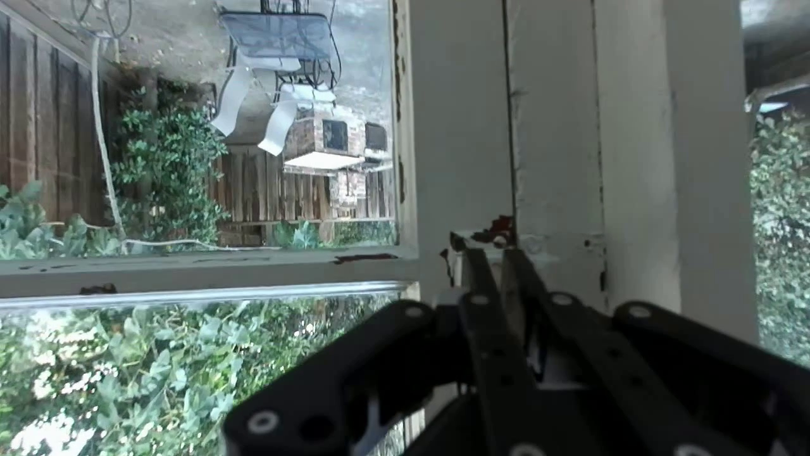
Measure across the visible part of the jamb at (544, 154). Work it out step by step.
Actual span: about 4.3 cm
Opposite edges: (514, 156), (598, 152)
Span in the image = sqrt((598 - 514)^2 + (156 - 152)^2) = 84 px
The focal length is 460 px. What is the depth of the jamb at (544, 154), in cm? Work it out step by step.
Distance from the camera = focal length * actual span / span in the image = 460 * 4.3 / 84 = 23.5 cm
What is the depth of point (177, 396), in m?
2.868
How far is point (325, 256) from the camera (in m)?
0.217
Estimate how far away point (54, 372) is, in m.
2.824
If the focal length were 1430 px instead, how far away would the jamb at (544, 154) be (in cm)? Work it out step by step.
Distance from the camera = focal length * actual span / span in the image = 1430 * 4.3 / 84 = 73.2 cm
